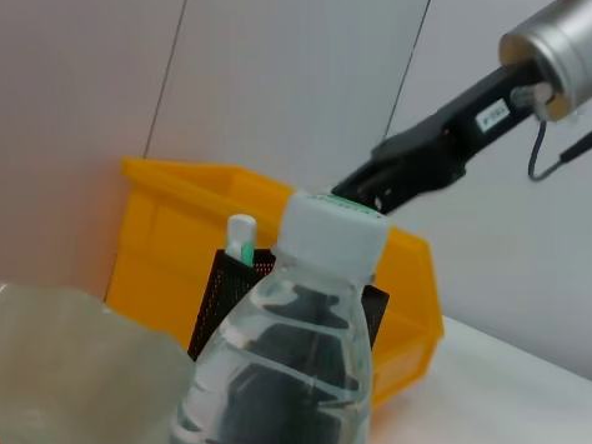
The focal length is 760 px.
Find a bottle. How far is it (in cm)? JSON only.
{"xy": [270, 428], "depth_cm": 21.2}
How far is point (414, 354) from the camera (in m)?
0.534
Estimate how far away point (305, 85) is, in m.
0.730
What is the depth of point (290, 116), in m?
0.726
